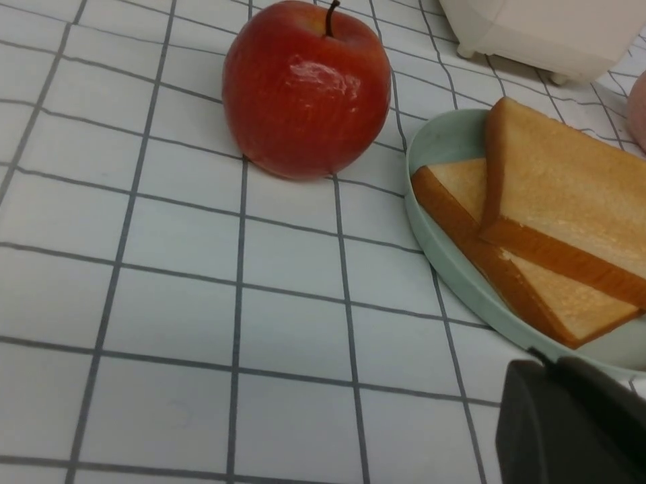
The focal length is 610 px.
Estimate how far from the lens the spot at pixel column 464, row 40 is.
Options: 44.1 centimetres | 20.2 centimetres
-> 44.1 centimetres
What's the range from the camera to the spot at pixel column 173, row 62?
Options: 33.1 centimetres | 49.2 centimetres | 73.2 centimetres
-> 33.1 centimetres
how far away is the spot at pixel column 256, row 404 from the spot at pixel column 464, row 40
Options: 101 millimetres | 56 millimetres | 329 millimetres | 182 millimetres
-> 329 millimetres
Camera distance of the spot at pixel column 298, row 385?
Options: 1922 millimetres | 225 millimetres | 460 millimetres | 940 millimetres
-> 225 millimetres
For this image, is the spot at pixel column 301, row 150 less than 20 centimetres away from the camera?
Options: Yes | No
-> No
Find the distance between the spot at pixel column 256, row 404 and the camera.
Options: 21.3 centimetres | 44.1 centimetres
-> 21.3 centimetres
